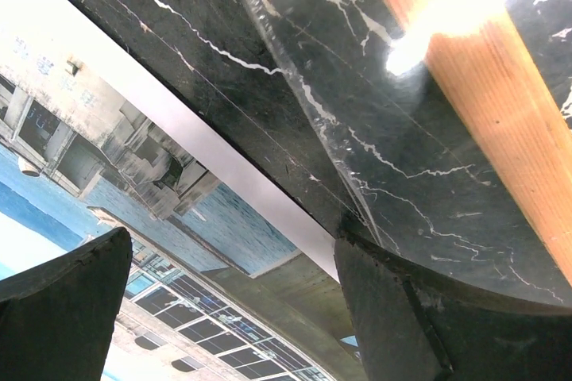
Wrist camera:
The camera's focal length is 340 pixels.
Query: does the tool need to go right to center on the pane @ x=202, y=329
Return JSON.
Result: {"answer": false}
